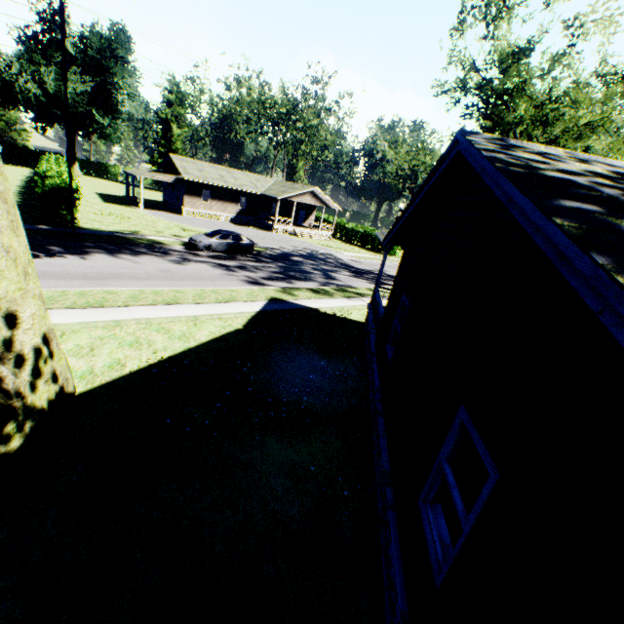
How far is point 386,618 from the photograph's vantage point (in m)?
4.50

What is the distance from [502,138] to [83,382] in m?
9.99

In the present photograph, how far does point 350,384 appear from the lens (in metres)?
10.3

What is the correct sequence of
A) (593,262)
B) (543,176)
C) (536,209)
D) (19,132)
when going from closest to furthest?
(593,262)
(536,209)
(543,176)
(19,132)

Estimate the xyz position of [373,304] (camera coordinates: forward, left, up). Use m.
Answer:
(14.49, -2.88, 0.34)

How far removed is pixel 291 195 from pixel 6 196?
122 feet

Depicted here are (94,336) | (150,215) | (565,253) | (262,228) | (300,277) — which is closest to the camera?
(565,253)

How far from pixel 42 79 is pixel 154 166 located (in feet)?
62.2

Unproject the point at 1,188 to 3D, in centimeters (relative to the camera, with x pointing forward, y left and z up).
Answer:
(505, 502, 200)

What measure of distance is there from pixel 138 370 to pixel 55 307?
493 cm

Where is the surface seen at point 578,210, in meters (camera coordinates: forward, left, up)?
(2.11, -1.80, 0.69)

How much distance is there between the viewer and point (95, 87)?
53.1 meters

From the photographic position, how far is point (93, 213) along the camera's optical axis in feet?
93.5

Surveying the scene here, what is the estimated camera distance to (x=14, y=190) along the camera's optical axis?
101 feet

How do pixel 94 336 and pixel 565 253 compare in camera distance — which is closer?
pixel 565 253

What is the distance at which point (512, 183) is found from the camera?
2.47m

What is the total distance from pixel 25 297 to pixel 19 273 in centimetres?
44

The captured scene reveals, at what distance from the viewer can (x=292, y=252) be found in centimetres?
3059

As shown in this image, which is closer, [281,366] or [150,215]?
[281,366]

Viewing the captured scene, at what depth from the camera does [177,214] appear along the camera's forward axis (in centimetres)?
3850

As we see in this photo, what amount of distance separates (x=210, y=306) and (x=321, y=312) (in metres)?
5.58

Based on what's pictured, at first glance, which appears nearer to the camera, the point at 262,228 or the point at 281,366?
the point at 281,366

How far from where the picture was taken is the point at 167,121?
194 ft
